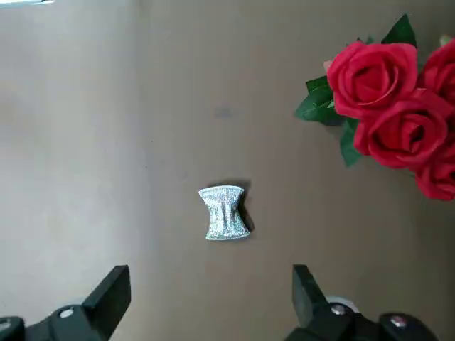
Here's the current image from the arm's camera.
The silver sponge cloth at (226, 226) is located 0.429m from the end effector's fingertips.
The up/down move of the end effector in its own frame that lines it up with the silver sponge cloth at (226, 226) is 0.110m down.
